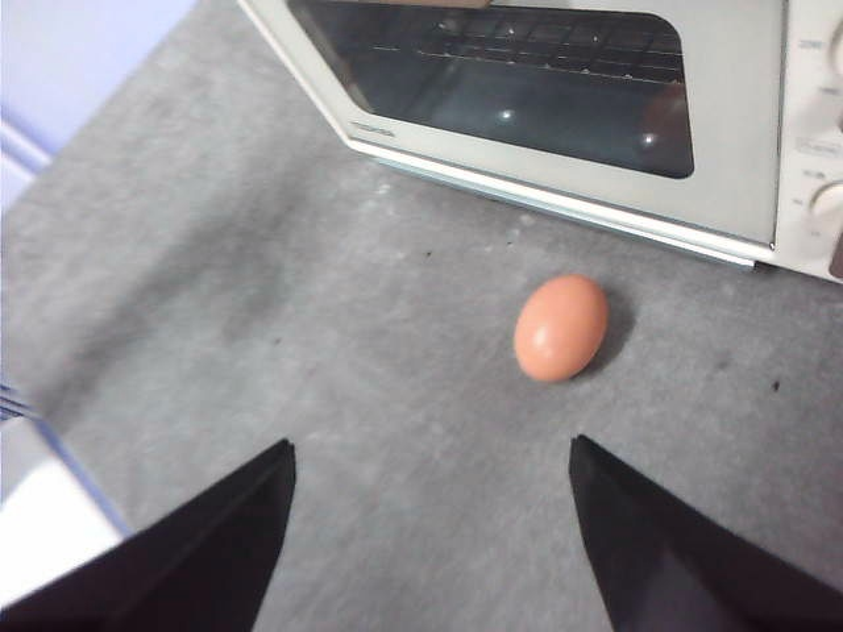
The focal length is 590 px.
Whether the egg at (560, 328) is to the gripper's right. yes
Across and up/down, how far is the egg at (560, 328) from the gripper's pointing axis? 2.5 inches right, 1.6 inches down
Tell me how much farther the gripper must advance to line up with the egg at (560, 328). 6.5 inches
